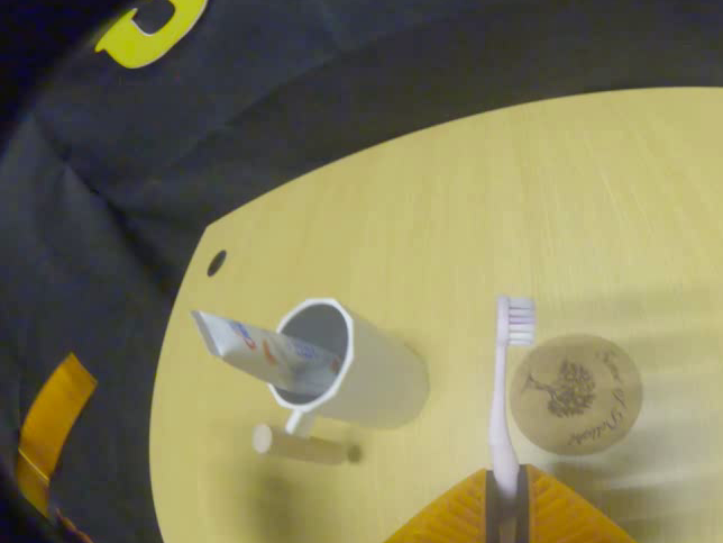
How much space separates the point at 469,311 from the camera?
246 millimetres

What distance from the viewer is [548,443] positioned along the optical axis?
6.64 inches

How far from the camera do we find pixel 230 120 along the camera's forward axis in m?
0.637

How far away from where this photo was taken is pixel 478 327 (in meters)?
0.236

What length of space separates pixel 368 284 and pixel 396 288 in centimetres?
3.0

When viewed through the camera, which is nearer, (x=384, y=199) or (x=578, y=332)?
(x=578, y=332)

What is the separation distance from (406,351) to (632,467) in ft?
0.522

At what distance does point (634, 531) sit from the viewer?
110 mm

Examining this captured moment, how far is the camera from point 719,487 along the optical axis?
3.69 inches

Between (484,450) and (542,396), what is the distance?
5.3 cm

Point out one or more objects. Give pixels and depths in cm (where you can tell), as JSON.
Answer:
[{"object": "white toothpaste tube", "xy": [262, 345]}, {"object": "round cork coaster", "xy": [576, 394], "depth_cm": 17.5}, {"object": "white handled cup", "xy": [368, 379], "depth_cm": 17.7}, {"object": "white toothbrush", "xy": [505, 462], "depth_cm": 11.2}, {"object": "pale wooden desktop", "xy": [683, 243], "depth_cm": 18.6}]

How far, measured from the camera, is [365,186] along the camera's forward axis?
16.24 inches

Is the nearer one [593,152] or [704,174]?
[704,174]

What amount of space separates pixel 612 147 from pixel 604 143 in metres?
0.010

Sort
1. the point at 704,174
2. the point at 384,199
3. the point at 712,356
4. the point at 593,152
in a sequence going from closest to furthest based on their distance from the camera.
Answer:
1. the point at 712,356
2. the point at 704,174
3. the point at 593,152
4. the point at 384,199

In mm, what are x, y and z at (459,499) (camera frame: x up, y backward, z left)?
(-85, -97, -27)

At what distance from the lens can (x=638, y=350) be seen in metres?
0.168

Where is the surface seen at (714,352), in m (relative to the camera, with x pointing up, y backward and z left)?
(-0.044, -0.138, -0.203)
